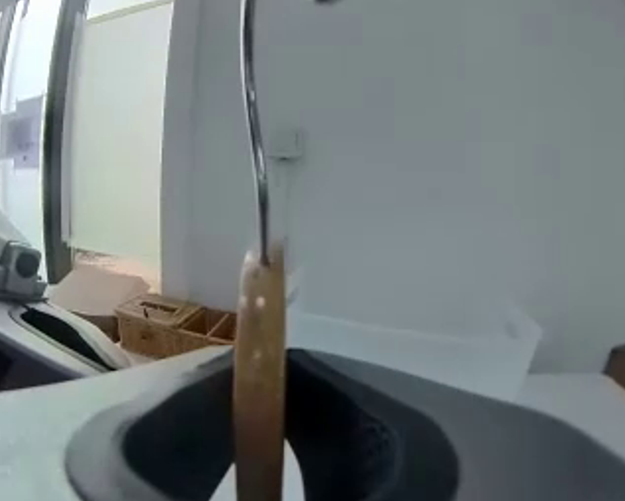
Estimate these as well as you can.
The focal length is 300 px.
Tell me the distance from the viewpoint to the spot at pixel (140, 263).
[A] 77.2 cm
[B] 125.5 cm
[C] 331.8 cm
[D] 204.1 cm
B
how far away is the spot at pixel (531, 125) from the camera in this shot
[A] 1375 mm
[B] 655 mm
B
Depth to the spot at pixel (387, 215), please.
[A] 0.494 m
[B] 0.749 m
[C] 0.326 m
B
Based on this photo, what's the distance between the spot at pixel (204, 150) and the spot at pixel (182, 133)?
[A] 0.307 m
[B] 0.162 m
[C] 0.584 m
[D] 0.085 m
D
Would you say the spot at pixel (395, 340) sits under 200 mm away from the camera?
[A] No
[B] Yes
A
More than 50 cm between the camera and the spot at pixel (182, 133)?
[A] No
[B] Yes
B
